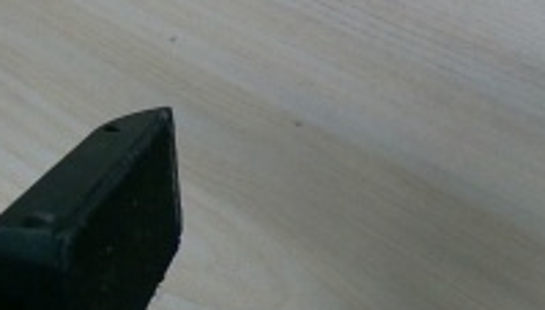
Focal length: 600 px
Q: depth of the point at (x=184, y=61)
Measure in cm. Tell me briefly.
A: Approximately 18.7 cm.
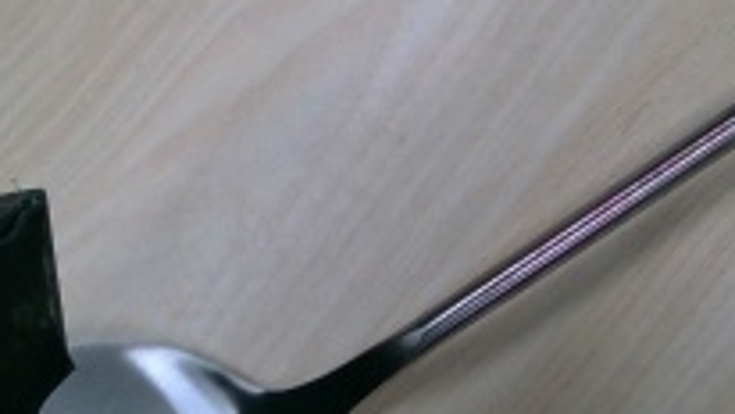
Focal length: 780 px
Q: depth of the point at (x=401, y=262)
Measure in cm. Tell me briefly.
A: Approximately 16.4 cm.
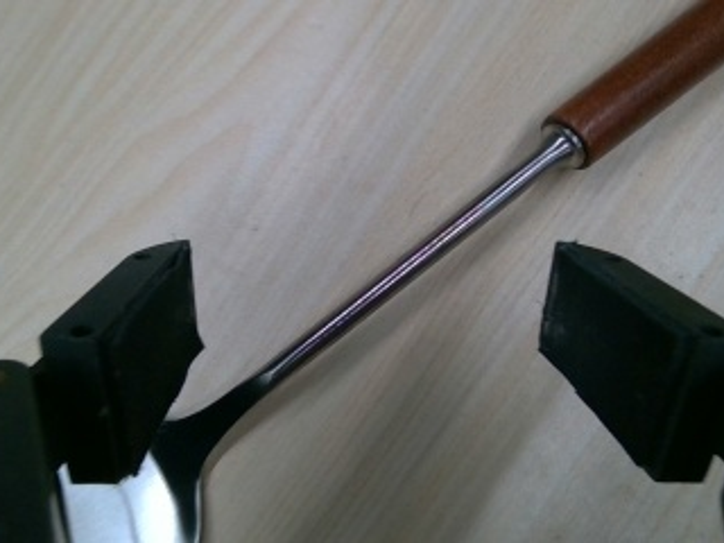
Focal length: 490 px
Q: depth of the point at (x=333, y=204)
Measure in cm. Tell me briefly.
A: Approximately 14.7 cm.
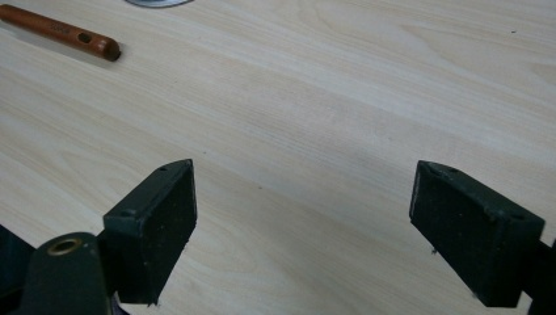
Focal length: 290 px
Q: depth of the point at (x=495, y=173)
Measure in cm. Tell me briefly.
A: Approximately 17.2 cm.
